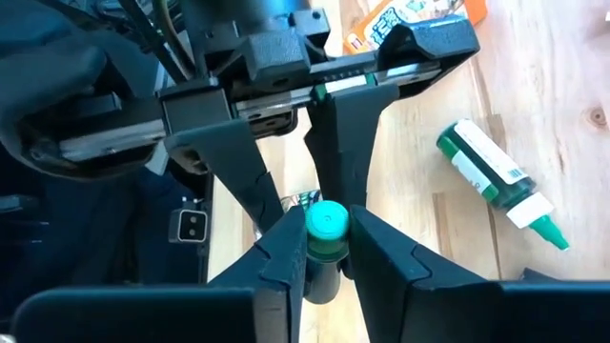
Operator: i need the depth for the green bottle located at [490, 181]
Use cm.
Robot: 23.6
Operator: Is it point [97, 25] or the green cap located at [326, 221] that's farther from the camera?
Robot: point [97, 25]
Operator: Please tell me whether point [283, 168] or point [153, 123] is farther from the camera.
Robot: point [283, 168]
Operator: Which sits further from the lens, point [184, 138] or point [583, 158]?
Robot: point [583, 158]
